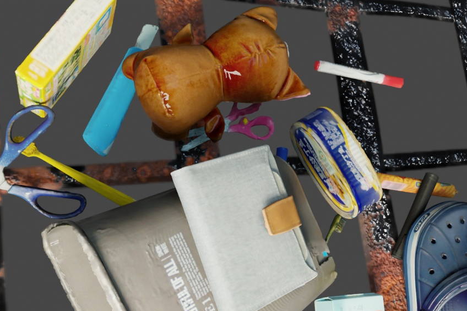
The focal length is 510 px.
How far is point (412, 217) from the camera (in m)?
0.70
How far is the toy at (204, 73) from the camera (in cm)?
60.0
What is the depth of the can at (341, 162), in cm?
66.3
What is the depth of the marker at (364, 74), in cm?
74.3
